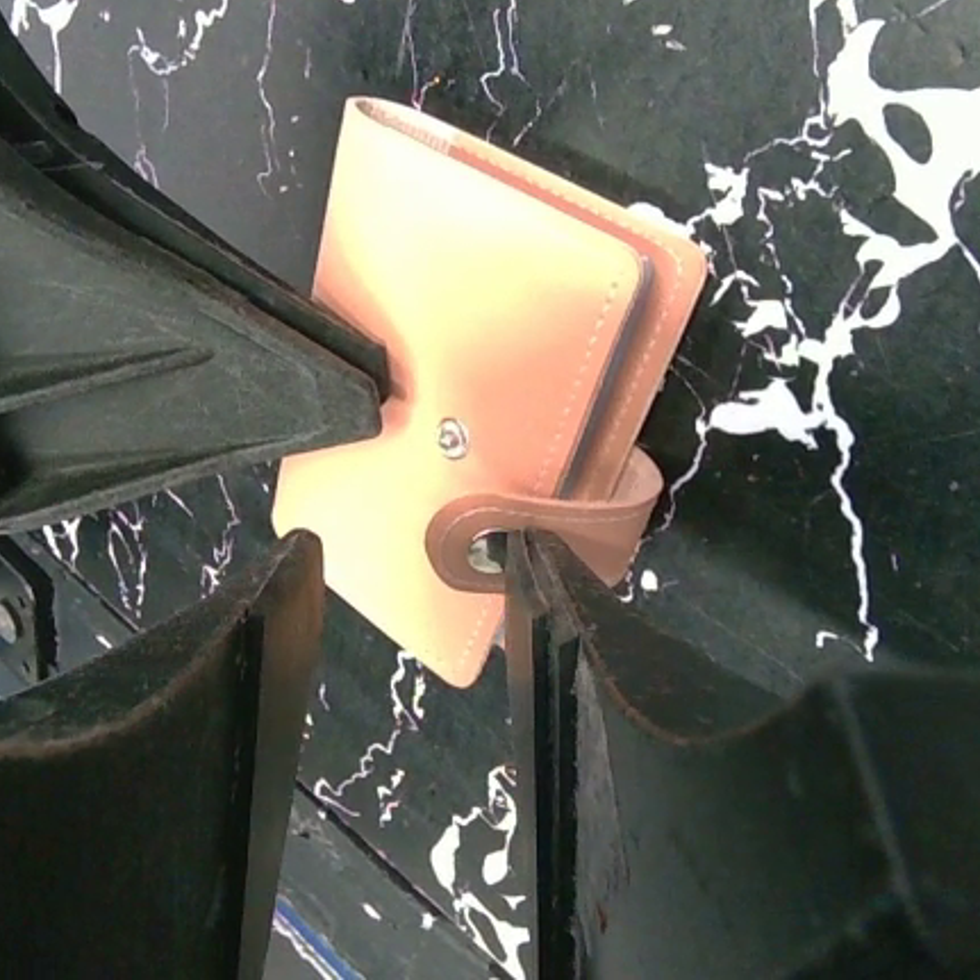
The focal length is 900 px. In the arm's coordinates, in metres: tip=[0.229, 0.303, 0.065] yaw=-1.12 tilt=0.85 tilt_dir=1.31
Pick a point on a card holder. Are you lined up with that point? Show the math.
Card holder: at (528, 308)
Spot straight below the gripper: (487, 503)
Error right in the image ≈ 0.000 m
Error up in the image ≈ 0.035 m
Image right, in the arm's axes = (cos(yaw), sin(yaw)) = (cos(-1.12), sin(-1.12)) = (0.436, -0.900)
Image up, in the arm's axes = (-sin(yaw), cos(yaw)) = (0.900, 0.436)
Move = error right × image right + error up × image up = 0.000 × (0.436, -0.900) + 0.035 × (0.900, 0.436) = (0.032, 0.015) m
New position = tip + move = (0.229, 0.303) + (0.032, 0.015) = (0.261, 0.318) m
Length of the move = √(0.032² + 0.015²) = 0.035 m
Lined up (within 0.02 m)? 0.035 ≥ 0.02, so no
